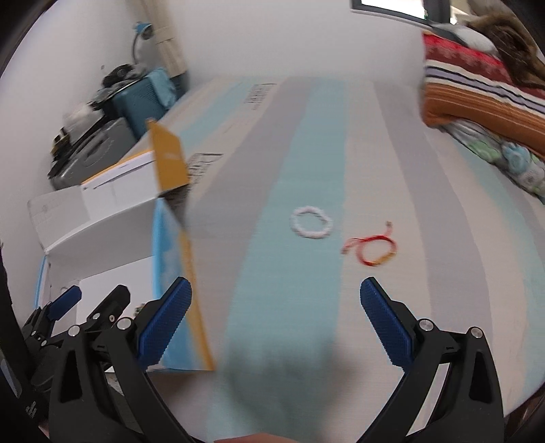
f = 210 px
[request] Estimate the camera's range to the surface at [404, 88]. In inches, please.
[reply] Roughly 29.5 inches.
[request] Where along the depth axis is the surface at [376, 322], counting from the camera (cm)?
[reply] Roughly 8.9 centimetres.
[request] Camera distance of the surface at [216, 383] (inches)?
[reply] Roughly 8.3 inches.
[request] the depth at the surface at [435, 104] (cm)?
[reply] Roughly 50.5 centimetres.
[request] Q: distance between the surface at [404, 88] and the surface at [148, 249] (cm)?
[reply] Roughly 119.9 centimetres.
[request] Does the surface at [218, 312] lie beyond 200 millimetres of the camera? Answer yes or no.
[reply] Yes.
